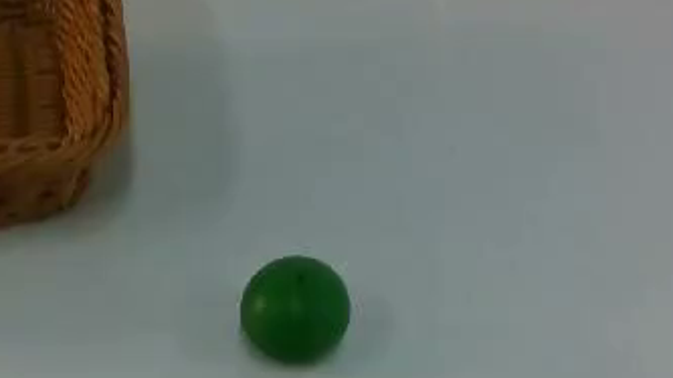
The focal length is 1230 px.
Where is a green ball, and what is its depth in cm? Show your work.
Position in the image: (296, 308)
Endpoints: (239, 310), (350, 310)
Span in the image = 350 - 239 = 111 px
Real span ≈ 4.5 cm
Depth = focal length * real span / span in the image = 1230 * 4.5 / 111 = 49.9 cm
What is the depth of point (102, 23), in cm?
55.8
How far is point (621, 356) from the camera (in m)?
0.503
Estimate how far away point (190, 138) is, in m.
0.600
